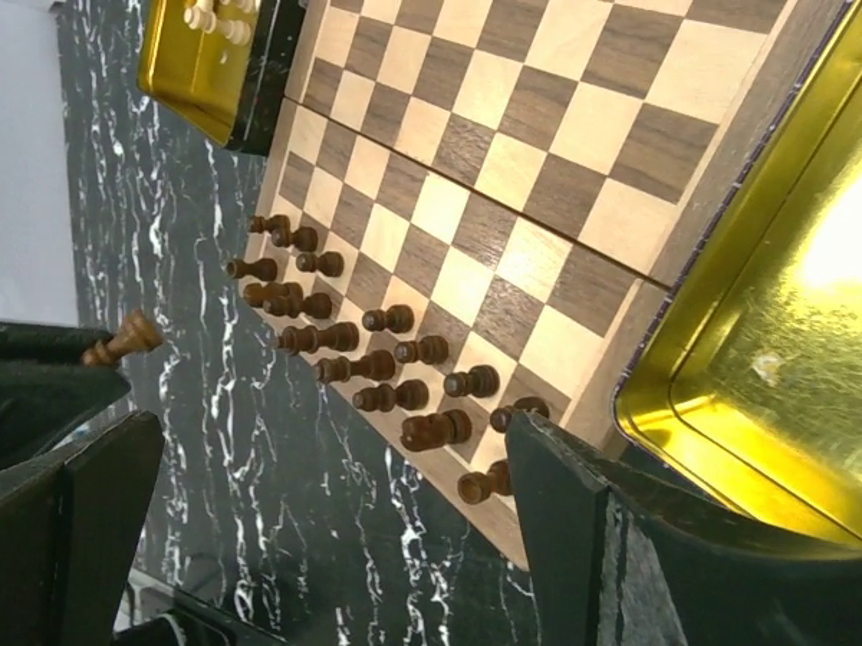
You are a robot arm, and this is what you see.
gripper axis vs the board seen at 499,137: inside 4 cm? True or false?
false

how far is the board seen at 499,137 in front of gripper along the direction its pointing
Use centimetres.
17.4 cm

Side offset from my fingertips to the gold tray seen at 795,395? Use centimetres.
right: 16.2 cm

